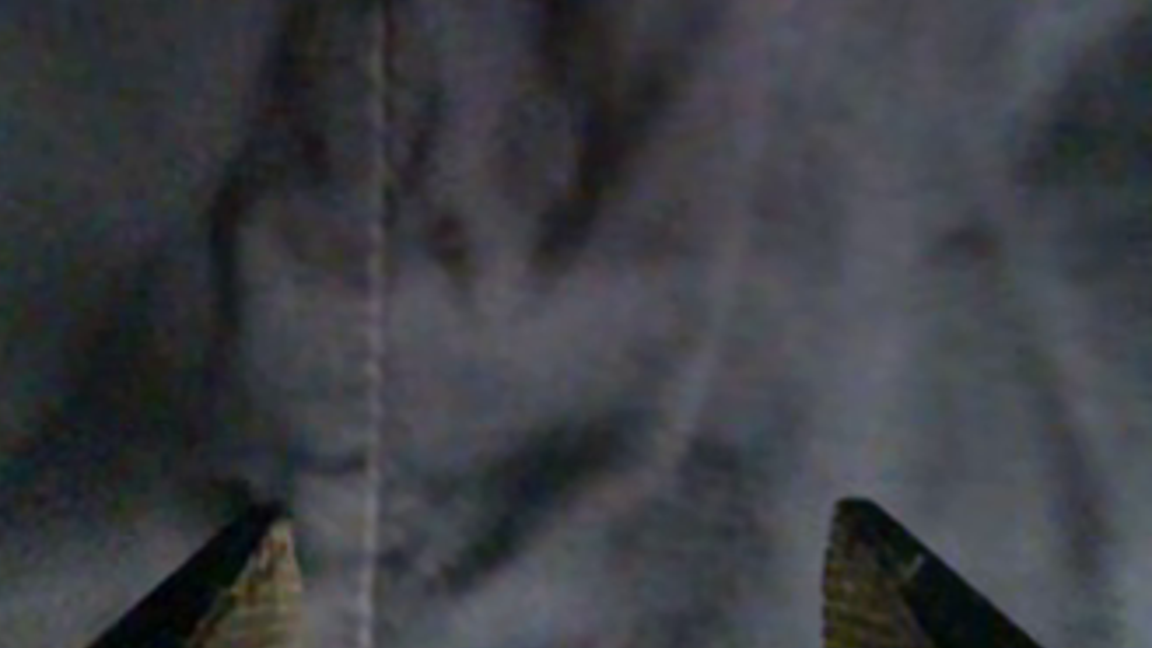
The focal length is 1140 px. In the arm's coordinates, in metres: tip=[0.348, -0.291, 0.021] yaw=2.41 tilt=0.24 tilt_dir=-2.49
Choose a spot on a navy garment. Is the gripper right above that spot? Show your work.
Navy garment: pixel (547, 47)
Spot straight below the gripper: (550, 414)
Offset right in the image ≈ 0.001 m
Offset up in the image ≈ 0.040 m
Image right, in the arm's axes = (cos(yaw), sin(yaw)) = (cos(2.41), sin(2.41)) = (-0.744, 0.668)
Image up, in the arm's axes = (-sin(yaw), cos(yaw)) = (-0.668, -0.744)
Move = offset right × image right + offset up × image up = 0.001 × (-0.744, 0.668) + 0.040 × (-0.668, -0.744) = (-0.027, -0.029) m
Goal = tip + move = (0.348, -0.291) + (-0.027, -0.029) = (0.321, -0.320) m
Distance to move = √((-0.027)² + (-0.029)²) = 0.040 m
Lined up (within 0.02 m)? 0.040 ≥ 0.02, so no
